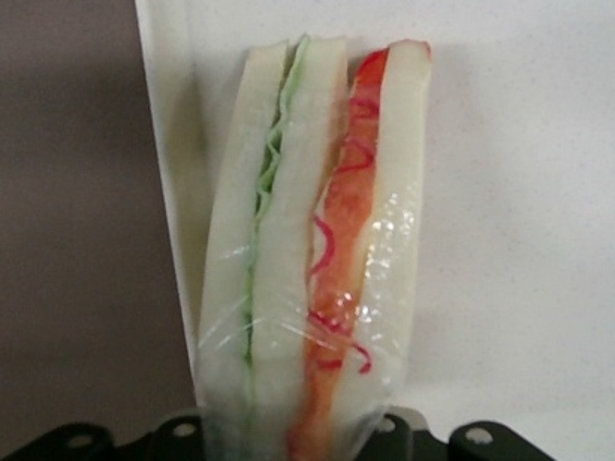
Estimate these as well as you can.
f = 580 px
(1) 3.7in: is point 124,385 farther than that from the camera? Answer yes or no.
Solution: yes
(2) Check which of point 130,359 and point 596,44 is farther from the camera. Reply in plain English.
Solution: Point 130,359 is deeper.
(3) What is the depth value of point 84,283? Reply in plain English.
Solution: I'd estimate 8.3in.
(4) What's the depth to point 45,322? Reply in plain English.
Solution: 8.5in, roughly.
